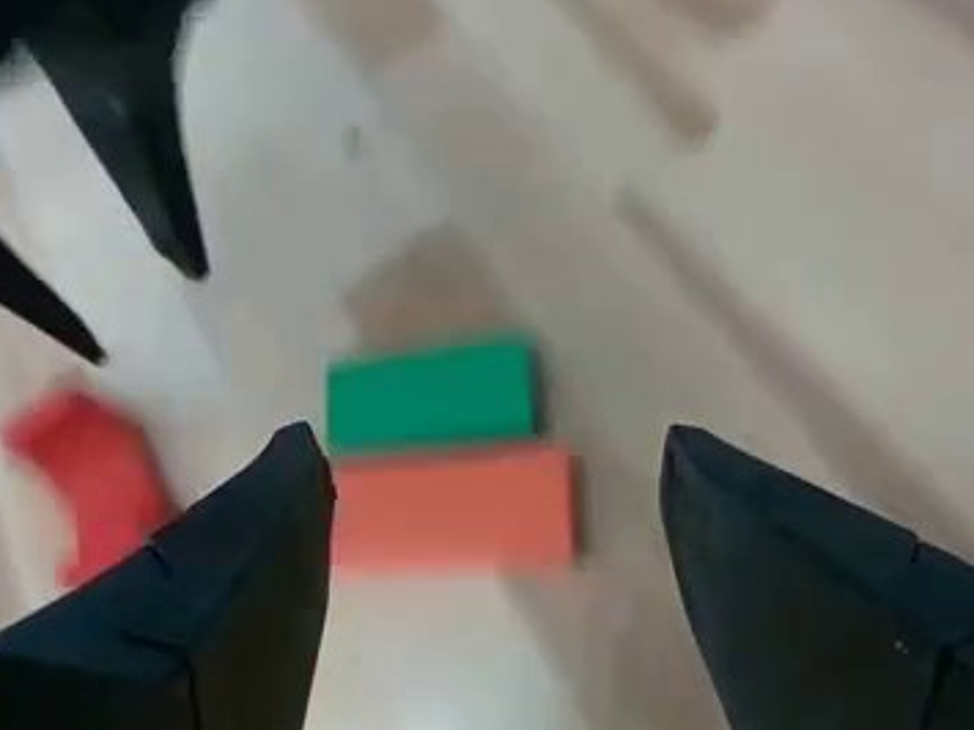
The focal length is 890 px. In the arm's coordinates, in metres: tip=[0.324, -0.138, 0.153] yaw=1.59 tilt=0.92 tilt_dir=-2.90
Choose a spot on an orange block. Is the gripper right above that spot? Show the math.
Orange block: at (465, 509)
Spot straight below the gripper: (615, 669)
Offset right in the picture ≈ -0.033 m
Offset up in the picture ≈ 0.040 m
Picture right, in the arm's axes = (cos(yaw), sin(yaw)) = (cos(1.59), sin(1.59)) = (-0.019, 1.000)
Picture up, in the arm's axes = (-sin(yaw), cos(yaw)) = (-1.000, -0.019)
Move = offset right · picture right + offset up · picture up = -0.033 · (-0.019, 1.000) + 0.040 · (-1.000, -0.019) = (-0.039, -0.034) m
New position = tip + move = (0.324, -0.138) + (-0.039, -0.034) = (0.285, -0.172) m
Length of the move = √((-0.039)² + (-0.034)²) = 0.052 m
Lined up (within 0.02 m)? 0.052 ≥ 0.02, so no
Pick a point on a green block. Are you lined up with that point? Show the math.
Green block: at (415, 399)
Spot straight below the gripper: (615, 669)
Offset right in the picture ≈ -0.046 m
Offset up in the picture ≈ 0.072 m
Picture right, in the arm's axes = (cos(yaw), sin(yaw)) = (cos(1.59), sin(1.59)) = (-0.019, 1.000)
Picture up, in the arm's axes = (-sin(yaw), cos(yaw)) = (-1.000, -0.019)
Move = offset right · picture right + offset up · picture up = -0.046 · (-0.019, 1.000) + 0.072 · (-1.000, -0.019) = (-0.071, -0.047) m
New position = tip + move = (0.324, -0.138) + (-0.071, -0.047) = (0.253, -0.185) m
Length of the move = √((-0.071)² + (-0.047)²) = 0.085 m
Lined up (within 0.02 m)? 0.085 ≥ 0.02, so no
